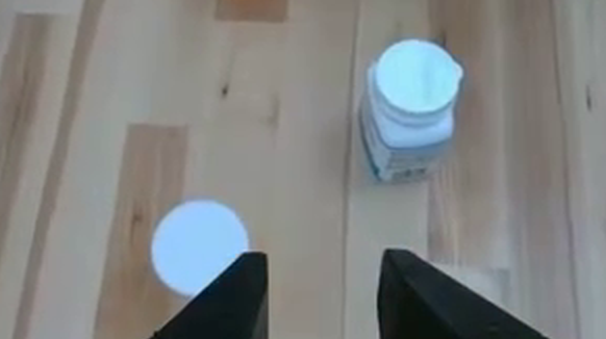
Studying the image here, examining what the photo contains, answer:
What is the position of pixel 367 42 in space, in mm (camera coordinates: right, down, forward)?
(39, -79, 425)

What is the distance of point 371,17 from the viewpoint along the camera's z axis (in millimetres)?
431

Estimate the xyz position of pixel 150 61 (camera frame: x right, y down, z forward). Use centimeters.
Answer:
(-9.6, -6.8, 42.0)

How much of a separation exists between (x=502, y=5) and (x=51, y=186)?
0.984 feet

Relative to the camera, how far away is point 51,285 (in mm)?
370

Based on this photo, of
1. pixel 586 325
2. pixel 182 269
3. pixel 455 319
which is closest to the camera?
pixel 455 319

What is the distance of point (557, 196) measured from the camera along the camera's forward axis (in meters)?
0.39

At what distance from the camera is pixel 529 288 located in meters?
0.37

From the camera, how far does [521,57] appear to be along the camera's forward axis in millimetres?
421

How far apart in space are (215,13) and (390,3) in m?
0.11

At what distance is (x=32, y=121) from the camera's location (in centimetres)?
40.5

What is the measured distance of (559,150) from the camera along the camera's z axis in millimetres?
399

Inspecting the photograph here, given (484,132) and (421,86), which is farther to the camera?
(484,132)

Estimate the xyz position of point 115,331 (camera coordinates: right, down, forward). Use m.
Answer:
(-0.102, 0.088, 0.362)

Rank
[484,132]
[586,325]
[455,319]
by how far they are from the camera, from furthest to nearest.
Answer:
[484,132] → [586,325] → [455,319]

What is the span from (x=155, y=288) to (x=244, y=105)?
121 mm

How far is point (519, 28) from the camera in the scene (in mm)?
428

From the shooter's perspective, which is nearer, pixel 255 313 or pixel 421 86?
pixel 255 313

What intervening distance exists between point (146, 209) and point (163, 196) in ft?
0.04

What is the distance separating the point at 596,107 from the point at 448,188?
4.05 inches

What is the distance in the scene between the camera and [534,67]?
16.48 inches

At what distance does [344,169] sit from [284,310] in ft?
0.29
